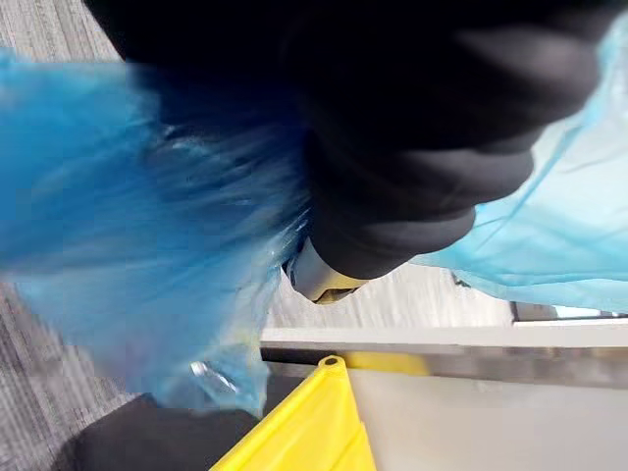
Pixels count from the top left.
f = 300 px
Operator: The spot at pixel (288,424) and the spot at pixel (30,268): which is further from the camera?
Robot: spot at pixel (288,424)
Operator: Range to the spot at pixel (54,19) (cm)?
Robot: 55.8
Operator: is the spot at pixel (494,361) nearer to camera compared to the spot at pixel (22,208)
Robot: No
